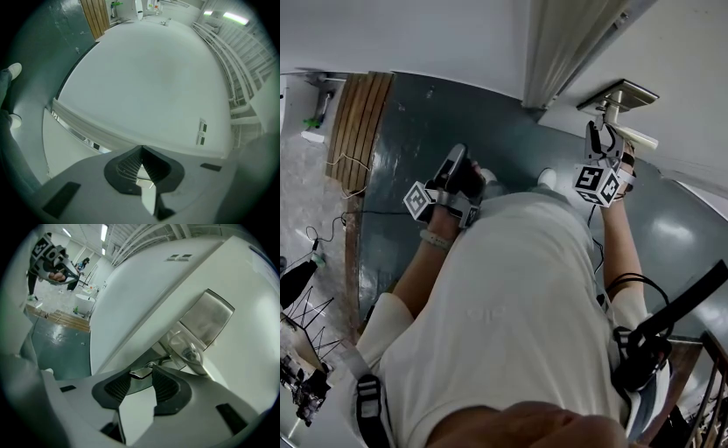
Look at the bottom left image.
<question>Range to point (124, 329), in metres? Digits only.</question>
<answer>0.485</answer>
<question>Which is at a greater distance from the camera, point (86, 350) or point (147, 294)?</question>
<answer>point (86, 350)</answer>
<question>Depth to point (154, 282), please. I need it in metres. Digits only.</question>
<answer>0.412</answer>
